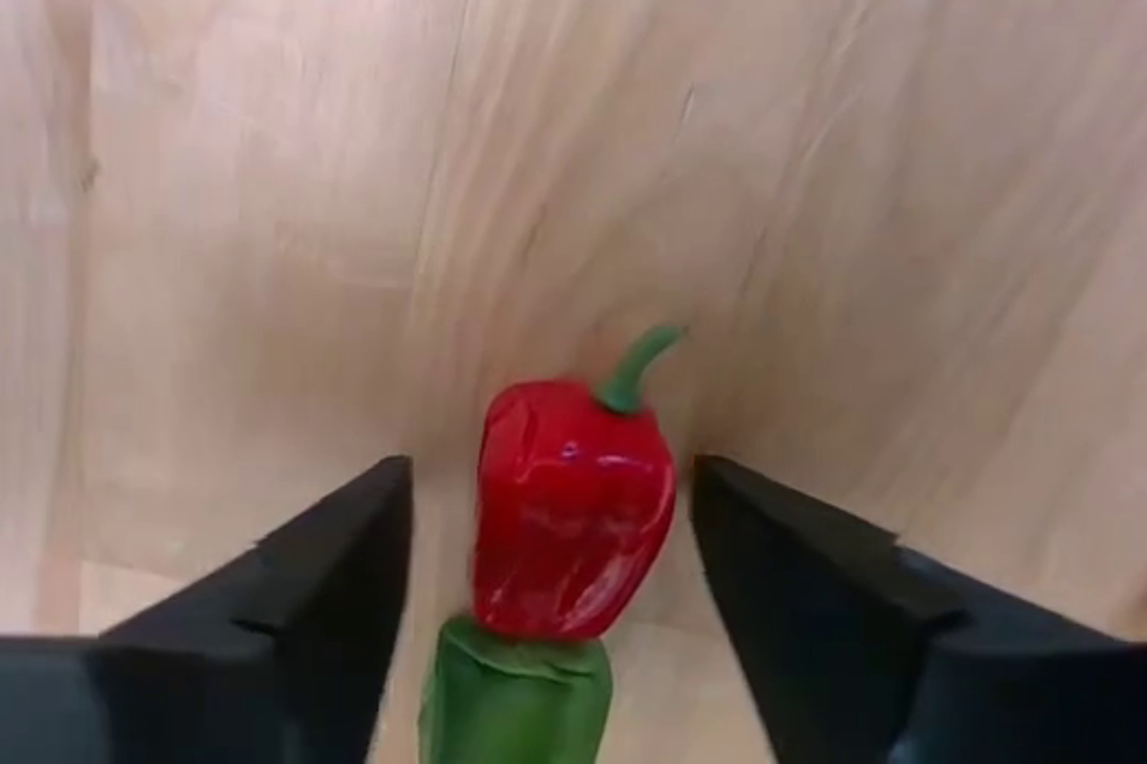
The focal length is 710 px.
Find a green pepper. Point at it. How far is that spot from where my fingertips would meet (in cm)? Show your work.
Where the fingertips would meet: at (555, 502), depth: about 11.0 cm
Green pepper: at (515, 708), depth: about 10.2 cm
Forward = object depth - fingertip depth = 10.2 - 11.0 = -0.8 cm
Right of the fingertips: about -0.6 cm
Down from the fingertips: about 2.9 cm
Straight-line distance = sqrt(forward^2 + right^2 + down^2) = sqrt((-0.8)^2 + (-0.6)^2 + 2.9^2) = 3.1 cm
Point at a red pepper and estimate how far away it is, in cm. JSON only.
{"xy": [574, 454], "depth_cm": 9.1}
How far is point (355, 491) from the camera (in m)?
0.091
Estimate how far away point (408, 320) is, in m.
0.105
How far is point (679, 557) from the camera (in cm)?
11.9
